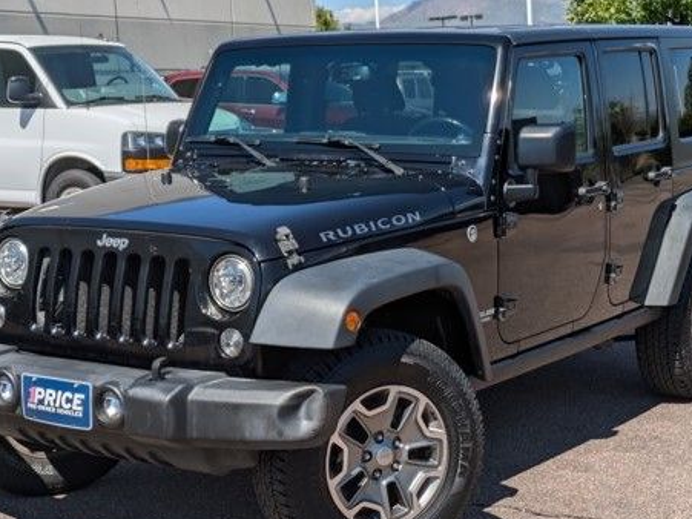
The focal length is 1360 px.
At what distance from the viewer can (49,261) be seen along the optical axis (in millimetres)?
4754

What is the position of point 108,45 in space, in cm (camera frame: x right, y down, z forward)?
(-232, -208, 1321)

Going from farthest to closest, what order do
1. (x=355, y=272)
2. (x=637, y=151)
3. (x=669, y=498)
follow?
(x=637, y=151), (x=669, y=498), (x=355, y=272)

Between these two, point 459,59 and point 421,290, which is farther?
point 459,59

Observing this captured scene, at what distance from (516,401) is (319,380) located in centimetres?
268

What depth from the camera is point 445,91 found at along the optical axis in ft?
17.8

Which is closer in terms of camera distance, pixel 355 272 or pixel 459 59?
pixel 355 272

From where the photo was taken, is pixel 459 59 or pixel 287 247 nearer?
pixel 287 247

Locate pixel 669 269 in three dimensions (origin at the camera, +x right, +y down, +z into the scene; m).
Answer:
(1.50, 0.05, 6.32)

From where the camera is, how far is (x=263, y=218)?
4531 mm

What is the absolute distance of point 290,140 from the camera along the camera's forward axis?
564 cm

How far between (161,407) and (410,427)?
89 cm

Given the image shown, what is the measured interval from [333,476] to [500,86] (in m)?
1.80

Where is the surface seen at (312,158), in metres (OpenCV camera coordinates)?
(-0.14, -0.40, 5.47)

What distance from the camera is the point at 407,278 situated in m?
4.46

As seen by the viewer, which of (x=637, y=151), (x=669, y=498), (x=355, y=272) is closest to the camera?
(x=355, y=272)

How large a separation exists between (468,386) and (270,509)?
2.77ft

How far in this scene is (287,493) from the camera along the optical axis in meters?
4.24

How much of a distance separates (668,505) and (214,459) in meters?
1.88

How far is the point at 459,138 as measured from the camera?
5.32m

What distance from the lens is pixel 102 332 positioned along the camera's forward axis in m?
4.57

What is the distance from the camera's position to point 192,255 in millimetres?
4413

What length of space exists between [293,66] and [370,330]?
175cm
